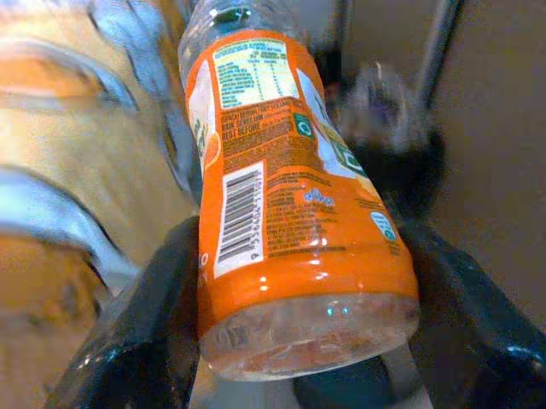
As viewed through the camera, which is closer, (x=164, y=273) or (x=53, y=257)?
(x=164, y=273)

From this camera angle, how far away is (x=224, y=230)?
0.07 metres

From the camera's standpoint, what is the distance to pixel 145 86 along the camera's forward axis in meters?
0.55

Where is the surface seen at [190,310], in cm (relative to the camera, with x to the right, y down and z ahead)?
(-1.7, 2.2, 7.1)

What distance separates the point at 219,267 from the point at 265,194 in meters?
0.02

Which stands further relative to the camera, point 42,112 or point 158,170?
point 158,170

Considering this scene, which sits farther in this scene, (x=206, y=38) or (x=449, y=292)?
(x=206, y=38)

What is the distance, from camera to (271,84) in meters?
0.10

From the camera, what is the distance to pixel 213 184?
0.09 m

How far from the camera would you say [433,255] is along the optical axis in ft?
0.25

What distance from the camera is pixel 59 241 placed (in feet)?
1.00

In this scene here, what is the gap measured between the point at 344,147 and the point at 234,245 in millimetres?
42

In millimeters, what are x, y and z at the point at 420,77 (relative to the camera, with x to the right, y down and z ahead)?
(365, -320, 874)

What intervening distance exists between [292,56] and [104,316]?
0.281 feet

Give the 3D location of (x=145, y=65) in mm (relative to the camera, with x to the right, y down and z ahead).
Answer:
(-219, -234, 584)

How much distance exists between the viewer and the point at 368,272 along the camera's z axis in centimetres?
6.7

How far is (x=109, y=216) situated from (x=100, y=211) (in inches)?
0.52

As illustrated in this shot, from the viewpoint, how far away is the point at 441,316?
0.07m

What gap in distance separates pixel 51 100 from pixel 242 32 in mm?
349

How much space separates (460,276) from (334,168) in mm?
35

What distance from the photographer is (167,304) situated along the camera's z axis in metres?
0.06

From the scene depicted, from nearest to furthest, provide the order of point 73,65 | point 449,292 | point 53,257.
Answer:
point 449,292, point 53,257, point 73,65

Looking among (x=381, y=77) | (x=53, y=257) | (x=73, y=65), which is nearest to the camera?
(x=53, y=257)
